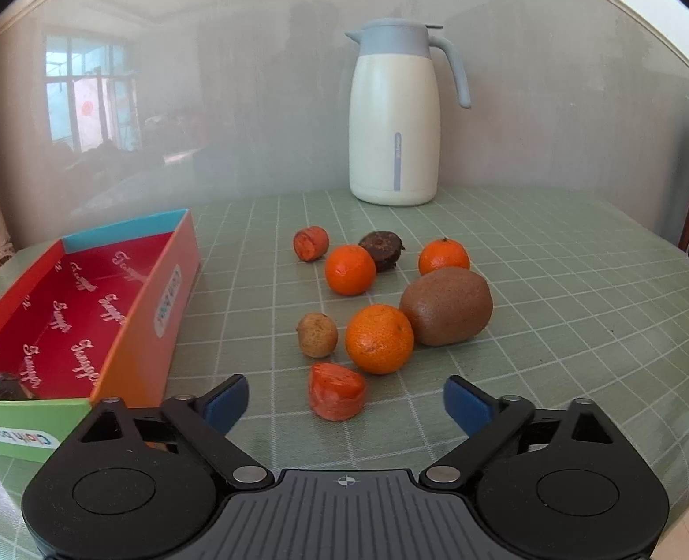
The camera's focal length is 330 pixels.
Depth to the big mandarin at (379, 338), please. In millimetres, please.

about 165mm

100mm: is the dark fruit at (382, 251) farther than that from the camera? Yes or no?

yes

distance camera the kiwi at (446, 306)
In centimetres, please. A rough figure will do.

about 18cm

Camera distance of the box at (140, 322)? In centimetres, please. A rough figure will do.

about 15cm

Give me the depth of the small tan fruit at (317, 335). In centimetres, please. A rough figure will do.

about 18cm

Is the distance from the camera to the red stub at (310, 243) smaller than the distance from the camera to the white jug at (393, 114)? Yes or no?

yes

